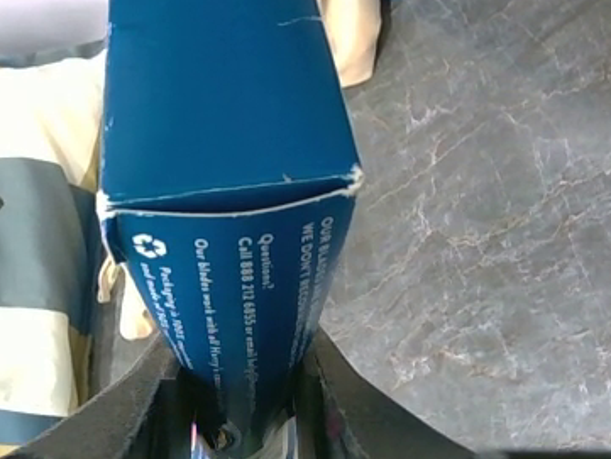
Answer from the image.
depth of point 515,231: 363 millimeters.
point 29,61 range from camera: 794 millimeters.
Euclidean distance point 129,0 to point 427,358: 326 millimeters.
